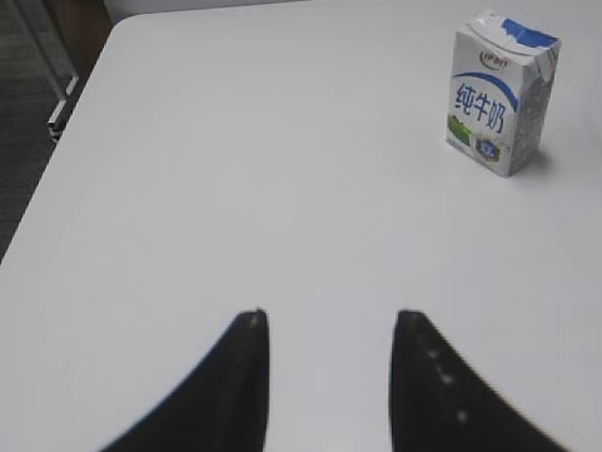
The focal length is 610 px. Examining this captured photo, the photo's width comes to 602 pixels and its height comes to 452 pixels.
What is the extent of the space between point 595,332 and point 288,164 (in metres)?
0.268

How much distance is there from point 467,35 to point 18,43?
1.993m

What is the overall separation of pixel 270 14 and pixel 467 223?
0.374 meters

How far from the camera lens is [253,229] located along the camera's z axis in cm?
48.5

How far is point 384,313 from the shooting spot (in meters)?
0.422

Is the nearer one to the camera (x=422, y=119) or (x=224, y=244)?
(x=224, y=244)

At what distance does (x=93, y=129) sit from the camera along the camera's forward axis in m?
0.594

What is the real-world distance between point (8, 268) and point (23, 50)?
1.791 m

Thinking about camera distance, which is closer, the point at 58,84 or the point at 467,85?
the point at 467,85

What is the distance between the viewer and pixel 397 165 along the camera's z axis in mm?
514

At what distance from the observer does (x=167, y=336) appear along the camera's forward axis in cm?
42.9

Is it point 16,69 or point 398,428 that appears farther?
point 16,69

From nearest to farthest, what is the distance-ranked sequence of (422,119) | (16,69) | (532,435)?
(532,435)
(422,119)
(16,69)

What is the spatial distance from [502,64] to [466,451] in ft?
1.317

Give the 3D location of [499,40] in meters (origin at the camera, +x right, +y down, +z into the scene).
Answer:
(0.142, -0.132, 0.431)

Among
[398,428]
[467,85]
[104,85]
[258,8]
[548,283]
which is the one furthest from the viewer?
[258,8]

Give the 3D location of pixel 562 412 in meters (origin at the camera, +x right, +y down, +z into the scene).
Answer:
(0.152, 0.108, 0.364)

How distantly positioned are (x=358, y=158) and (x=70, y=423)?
294 millimetres

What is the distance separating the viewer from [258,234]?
481 millimetres

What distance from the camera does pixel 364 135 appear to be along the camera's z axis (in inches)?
21.46

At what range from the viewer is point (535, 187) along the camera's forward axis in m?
0.482

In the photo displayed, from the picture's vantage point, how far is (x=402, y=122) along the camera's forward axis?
0.551 m

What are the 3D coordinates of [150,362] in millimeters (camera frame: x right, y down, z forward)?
(-99, 90, 418)
